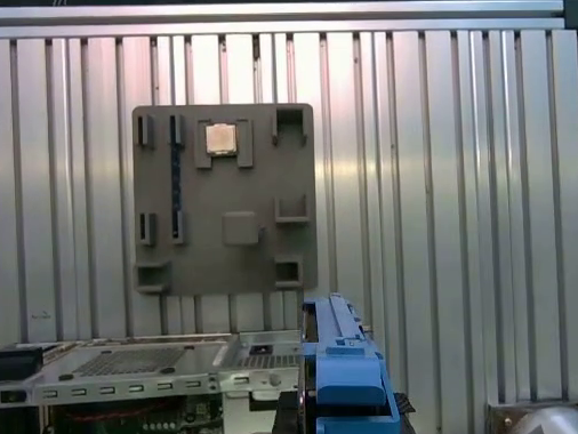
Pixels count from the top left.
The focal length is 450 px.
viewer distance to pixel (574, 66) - 546 mm
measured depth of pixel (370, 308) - 529 mm
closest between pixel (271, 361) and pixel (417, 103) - pixel (271, 361)
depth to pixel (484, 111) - 544 mm
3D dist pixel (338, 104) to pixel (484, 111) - 179 mm
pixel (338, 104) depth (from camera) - 544 mm
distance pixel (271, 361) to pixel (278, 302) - 118 mm
